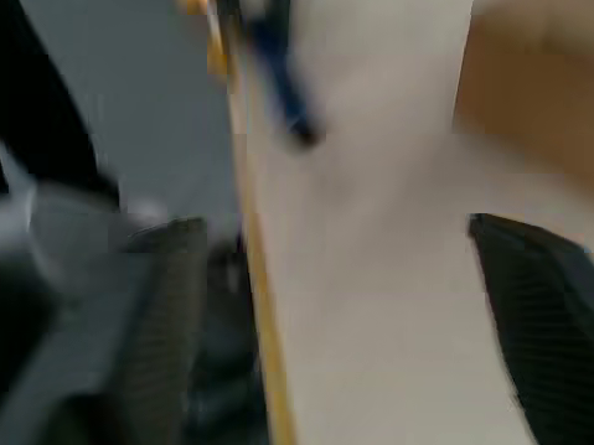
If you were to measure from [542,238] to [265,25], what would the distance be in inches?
8.72

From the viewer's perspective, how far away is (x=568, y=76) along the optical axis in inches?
6.57

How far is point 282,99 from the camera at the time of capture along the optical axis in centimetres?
22.8

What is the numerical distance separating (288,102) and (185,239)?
0.490 feet

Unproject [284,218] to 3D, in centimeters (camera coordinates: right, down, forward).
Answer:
(-0.5, -0.2, 21.0)

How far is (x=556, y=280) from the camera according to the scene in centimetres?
6.8

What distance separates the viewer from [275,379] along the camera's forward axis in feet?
0.53

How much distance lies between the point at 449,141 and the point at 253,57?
0.384ft

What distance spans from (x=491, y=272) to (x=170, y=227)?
0.06m

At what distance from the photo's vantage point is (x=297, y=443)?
0.15 meters

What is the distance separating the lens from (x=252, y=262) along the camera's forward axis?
191mm

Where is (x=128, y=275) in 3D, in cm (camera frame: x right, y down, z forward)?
(-2.4, 0.8, 7.2)

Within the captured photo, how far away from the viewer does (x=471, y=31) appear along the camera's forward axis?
186mm

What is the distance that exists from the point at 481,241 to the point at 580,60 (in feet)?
0.35

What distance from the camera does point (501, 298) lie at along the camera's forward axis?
0.09m

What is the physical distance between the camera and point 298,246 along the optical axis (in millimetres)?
200

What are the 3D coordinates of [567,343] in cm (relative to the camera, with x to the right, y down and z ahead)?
(3.7, 1.7, 6.6)
